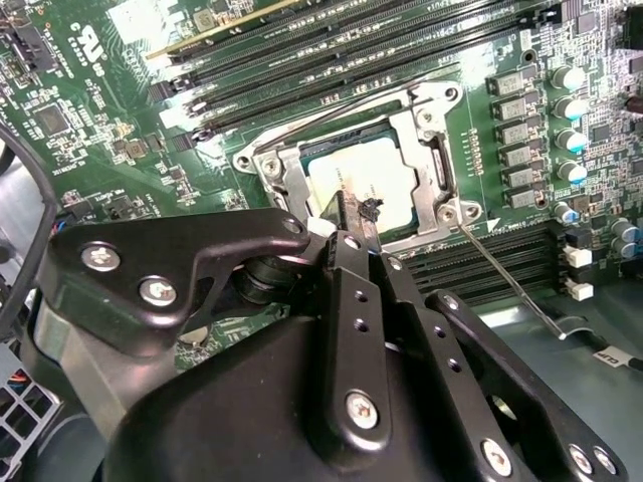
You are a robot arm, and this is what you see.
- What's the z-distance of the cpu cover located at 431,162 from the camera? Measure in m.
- 0.172 metres
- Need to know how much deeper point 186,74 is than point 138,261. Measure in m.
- 0.086 metres
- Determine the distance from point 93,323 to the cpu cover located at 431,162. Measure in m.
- 0.143 metres
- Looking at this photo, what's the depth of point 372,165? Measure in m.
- 0.172 metres
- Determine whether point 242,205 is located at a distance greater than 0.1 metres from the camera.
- yes
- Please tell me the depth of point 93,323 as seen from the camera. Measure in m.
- 0.069 metres
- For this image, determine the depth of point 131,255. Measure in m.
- 0.077 metres
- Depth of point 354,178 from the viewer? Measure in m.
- 0.175 metres
